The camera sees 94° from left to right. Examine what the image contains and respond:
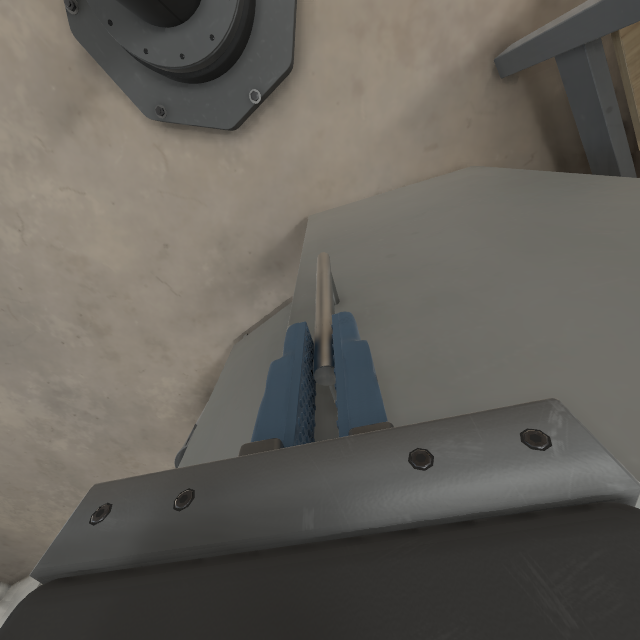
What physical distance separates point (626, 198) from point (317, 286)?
1.071 ft

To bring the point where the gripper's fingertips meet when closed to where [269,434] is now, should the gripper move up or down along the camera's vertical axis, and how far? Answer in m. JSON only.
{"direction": "down", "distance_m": 0.027}

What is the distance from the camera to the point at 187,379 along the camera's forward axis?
3.614 ft

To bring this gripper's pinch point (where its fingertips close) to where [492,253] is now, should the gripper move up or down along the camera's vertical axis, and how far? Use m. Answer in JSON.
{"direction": "up", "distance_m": 0.068}

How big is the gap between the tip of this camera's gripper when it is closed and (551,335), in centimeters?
12.6

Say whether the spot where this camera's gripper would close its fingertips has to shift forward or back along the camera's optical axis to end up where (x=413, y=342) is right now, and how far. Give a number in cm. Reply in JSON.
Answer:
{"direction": "forward", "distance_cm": 4.0}

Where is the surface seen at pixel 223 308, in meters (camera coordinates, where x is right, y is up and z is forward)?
(-0.310, 0.037, 0.959)

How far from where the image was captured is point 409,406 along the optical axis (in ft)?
0.496

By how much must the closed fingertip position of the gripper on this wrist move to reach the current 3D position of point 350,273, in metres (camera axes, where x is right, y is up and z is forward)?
(0.032, 0.058, 0.175)

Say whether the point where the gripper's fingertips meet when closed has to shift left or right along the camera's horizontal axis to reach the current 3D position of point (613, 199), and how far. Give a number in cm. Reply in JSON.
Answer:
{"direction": "right", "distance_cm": 29.1}

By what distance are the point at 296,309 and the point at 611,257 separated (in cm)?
24.5

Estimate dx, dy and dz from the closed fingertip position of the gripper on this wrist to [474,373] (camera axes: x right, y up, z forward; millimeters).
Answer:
(79, -21, 3)

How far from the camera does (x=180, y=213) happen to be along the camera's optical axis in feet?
2.683

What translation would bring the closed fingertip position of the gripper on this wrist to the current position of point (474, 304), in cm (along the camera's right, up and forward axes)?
(10.7, 1.8, 5.7)

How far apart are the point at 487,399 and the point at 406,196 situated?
55.0 cm

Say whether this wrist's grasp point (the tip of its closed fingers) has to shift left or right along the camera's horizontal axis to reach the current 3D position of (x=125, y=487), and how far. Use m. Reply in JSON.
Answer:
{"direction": "left", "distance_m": 0.049}

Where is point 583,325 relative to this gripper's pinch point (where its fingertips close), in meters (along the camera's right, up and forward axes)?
(0.143, 0.004, 0.010)

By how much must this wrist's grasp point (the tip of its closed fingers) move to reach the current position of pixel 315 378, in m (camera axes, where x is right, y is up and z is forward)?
(-0.004, -0.018, -0.024)

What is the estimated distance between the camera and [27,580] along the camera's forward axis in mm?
1820

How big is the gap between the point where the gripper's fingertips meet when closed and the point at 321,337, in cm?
0.8
